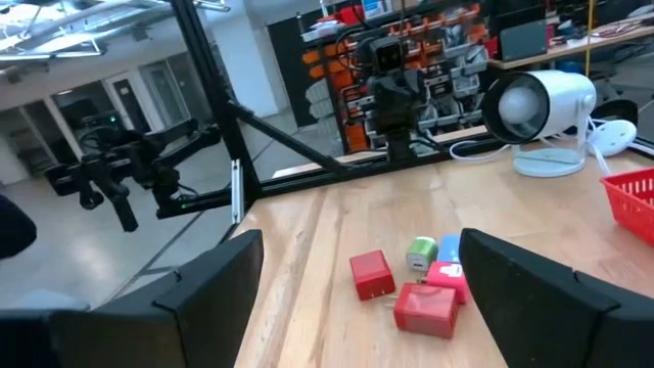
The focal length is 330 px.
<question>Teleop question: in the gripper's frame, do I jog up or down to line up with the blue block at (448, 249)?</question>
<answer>Down</answer>
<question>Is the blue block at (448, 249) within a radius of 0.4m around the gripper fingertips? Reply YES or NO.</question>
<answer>YES</answer>
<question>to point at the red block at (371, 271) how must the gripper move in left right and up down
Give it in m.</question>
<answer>Right 0.040m; down 0.179m</answer>
